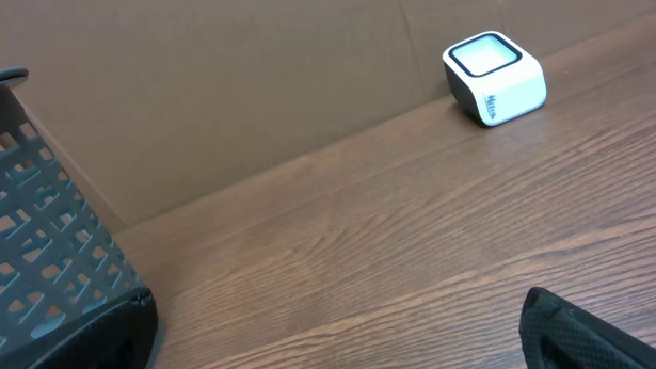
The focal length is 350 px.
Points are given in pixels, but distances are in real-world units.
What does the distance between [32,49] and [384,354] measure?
2.243 feet

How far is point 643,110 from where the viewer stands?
1.203ft

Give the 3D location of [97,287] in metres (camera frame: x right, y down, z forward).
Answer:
(-0.200, 0.090, 0.301)

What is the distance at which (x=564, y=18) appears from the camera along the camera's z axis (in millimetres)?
550

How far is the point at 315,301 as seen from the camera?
0.332 metres

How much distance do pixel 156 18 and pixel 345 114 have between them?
33.5 cm

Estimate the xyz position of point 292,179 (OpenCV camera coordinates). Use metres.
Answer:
(-0.057, -0.008, 0.571)

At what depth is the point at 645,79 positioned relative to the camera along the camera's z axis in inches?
16.16

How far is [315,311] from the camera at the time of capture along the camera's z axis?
0.322 metres

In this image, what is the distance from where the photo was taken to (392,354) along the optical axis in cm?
25.8

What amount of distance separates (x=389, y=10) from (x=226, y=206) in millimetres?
412

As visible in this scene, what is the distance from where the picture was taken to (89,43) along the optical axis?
550mm

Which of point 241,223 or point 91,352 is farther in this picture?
point 241,223

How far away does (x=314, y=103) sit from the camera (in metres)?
0.609

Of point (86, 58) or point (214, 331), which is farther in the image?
point (86, 58)

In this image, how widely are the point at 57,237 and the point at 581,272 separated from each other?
0.406 m

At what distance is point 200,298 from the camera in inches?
16.12

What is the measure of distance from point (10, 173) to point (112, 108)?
393mm

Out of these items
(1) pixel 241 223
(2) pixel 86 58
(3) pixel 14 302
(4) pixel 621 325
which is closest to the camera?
(4) pixel 621 325

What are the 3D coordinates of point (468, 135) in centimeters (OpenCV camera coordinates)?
(19.0, -6.5, 46.4)

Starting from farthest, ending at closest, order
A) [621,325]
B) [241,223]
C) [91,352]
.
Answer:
1. [241,223]
2. [621,325]
3. [91,352]

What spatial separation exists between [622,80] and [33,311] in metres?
0.645
